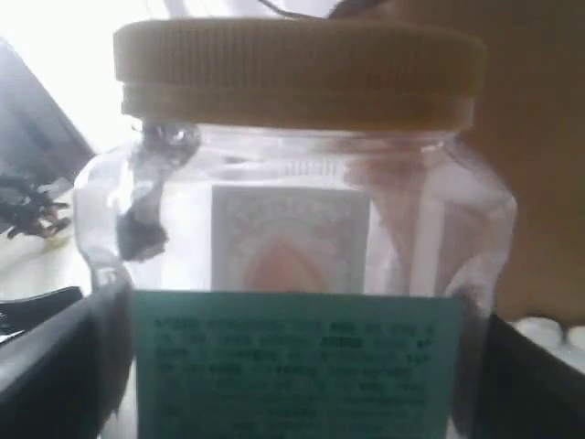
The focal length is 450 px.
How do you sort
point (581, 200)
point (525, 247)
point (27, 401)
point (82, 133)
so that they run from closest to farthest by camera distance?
1. point (27, 401)
2. point (581, 200)
3. point (525, 247)
4. point (82, 133)

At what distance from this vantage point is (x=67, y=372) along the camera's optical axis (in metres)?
0.09

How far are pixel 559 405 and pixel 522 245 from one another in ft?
0.87

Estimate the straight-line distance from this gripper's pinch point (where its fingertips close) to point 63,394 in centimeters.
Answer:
5.5

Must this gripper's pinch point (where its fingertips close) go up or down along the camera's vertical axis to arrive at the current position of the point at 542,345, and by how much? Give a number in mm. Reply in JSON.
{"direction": "down", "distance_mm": 76}

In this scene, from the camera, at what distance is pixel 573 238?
0.929ft

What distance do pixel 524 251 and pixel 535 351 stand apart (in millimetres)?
251

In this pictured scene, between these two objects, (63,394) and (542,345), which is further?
(542,345)

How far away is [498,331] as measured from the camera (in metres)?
0.10

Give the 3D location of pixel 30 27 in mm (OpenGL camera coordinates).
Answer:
(-935, 617, -1633)

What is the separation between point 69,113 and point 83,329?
6.901ft

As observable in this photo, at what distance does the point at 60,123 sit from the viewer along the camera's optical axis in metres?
2.07

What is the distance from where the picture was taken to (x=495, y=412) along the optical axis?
93mm

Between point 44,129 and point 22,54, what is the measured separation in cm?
46.2

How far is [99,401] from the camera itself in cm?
10.0

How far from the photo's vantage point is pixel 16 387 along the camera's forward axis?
70mm

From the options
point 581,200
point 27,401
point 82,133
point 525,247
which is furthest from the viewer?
point 82,133

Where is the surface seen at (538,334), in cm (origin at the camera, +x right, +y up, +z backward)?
(18.4, -10.0, -33.8)

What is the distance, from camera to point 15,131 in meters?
2.27

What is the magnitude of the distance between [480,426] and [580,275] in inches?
9.88

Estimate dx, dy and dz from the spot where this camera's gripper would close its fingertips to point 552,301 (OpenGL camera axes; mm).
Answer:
(190, -42, -210)

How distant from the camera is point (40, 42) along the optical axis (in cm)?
166.5

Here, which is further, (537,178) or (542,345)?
(542,345)

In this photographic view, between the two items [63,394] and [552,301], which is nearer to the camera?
[63,394]

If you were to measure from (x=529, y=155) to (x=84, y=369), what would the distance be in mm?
265

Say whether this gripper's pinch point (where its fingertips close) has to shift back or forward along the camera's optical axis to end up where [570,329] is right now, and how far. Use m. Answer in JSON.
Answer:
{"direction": "forward", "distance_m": 0.216}

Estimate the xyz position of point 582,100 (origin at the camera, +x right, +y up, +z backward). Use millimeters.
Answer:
(154, 53, -241)
